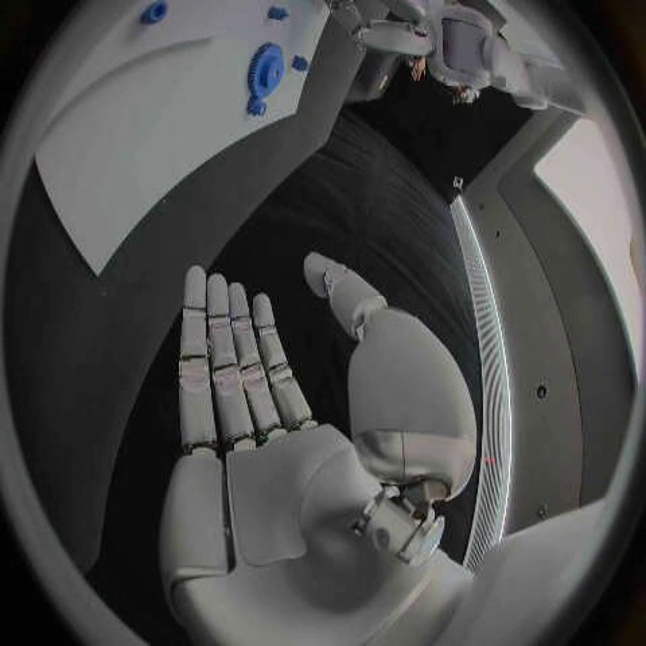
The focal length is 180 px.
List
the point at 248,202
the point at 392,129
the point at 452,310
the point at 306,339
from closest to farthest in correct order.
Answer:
the point at 248,202 → the point at 306,339 → the point at 452,310 → the point at 392,129

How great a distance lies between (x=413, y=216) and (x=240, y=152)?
5.227 ft

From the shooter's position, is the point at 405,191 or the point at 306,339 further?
the point at 405,191

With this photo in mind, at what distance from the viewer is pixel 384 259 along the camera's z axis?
0.996 metres

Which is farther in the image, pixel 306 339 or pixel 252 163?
pixel 306 339

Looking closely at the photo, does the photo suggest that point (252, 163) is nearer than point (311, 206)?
Yes

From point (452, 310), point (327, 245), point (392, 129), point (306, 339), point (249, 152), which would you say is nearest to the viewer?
point (249, 152)

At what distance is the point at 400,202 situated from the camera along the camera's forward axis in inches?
52.55

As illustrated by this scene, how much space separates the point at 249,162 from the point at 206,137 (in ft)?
0.418

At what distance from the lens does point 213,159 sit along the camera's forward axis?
0.165m

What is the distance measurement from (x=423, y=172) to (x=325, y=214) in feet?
7.413

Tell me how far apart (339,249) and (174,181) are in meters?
0.810

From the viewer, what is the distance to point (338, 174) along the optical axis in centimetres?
109.0

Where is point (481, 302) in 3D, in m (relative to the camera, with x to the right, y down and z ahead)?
(1.558, -0.152, 1.328)

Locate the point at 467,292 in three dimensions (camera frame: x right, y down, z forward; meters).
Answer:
(1.469, -0.231, 1.429)

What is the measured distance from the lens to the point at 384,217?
1.140 meters

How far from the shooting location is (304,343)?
64.7cm

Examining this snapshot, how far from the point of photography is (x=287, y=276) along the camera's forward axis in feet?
2.358

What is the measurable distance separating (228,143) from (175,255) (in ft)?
0.445

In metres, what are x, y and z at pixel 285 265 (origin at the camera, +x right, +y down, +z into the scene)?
(-0.136, -0.186, 0.730)

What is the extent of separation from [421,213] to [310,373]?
1.649 metres

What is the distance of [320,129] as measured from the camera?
1.579 feet

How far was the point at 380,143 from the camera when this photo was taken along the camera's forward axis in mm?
1690
